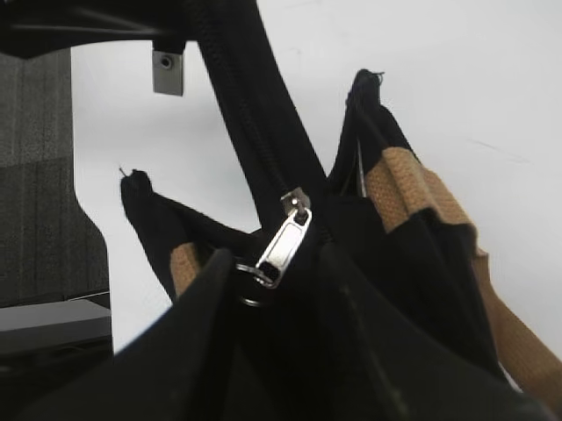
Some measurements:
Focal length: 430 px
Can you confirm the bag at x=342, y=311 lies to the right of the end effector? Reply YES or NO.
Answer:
YES
